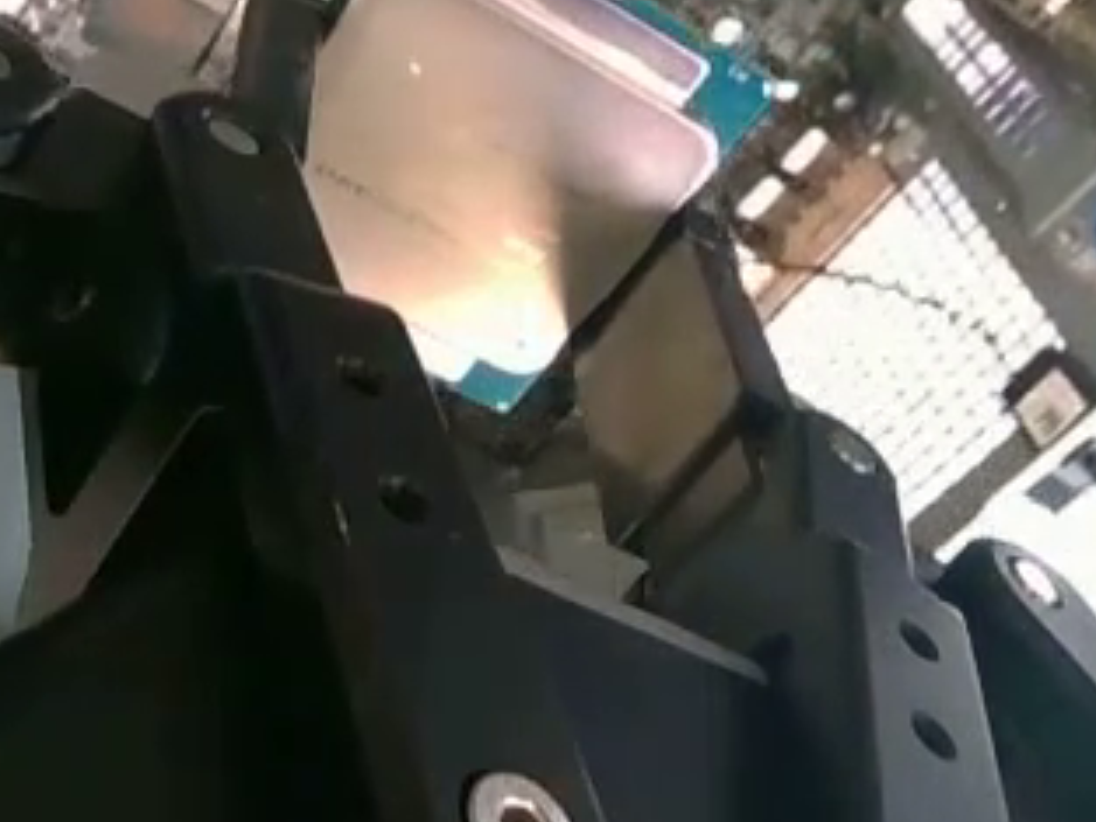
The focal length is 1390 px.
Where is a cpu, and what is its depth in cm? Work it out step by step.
Location: (488, 169)
Endpoints: (326, 46), (642, 253)
Span in pixels = sqrt((642 - 326)^2 + (253 - 46)^2) = 378 px
Actual span ≈ 4.0 cm
Distance from the camera = focal length * actual span / span in pixels = 1390 * 4.0 / 378 = 14.7 cm
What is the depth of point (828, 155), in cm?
36.8
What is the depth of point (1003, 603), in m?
0.11
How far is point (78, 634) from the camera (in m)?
0.07
